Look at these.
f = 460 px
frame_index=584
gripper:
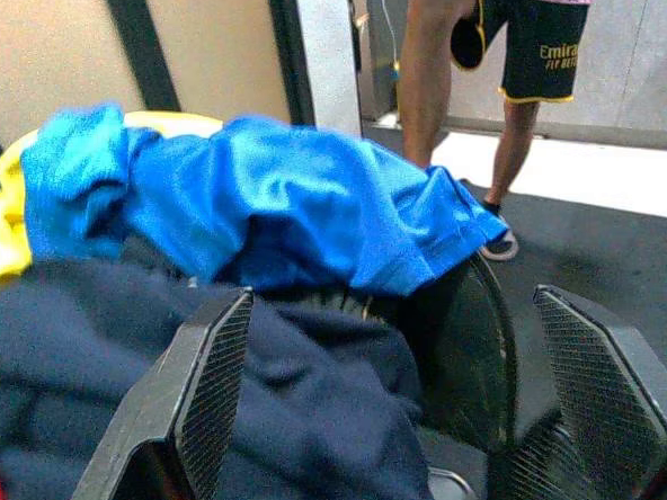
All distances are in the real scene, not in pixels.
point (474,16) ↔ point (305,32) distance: 14 inches
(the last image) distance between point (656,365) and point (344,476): 5 inches
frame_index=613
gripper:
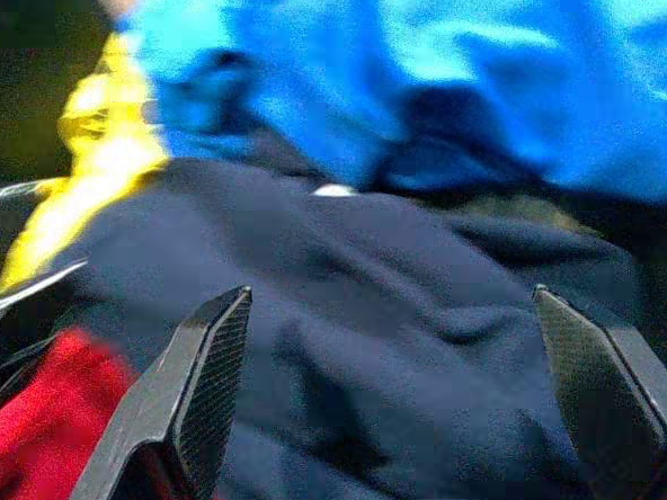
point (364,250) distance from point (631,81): 4 inches
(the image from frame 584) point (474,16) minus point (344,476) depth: 30 inches
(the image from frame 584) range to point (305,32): 39 inches
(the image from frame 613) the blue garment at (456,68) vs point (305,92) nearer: the blue garment at (456,68)
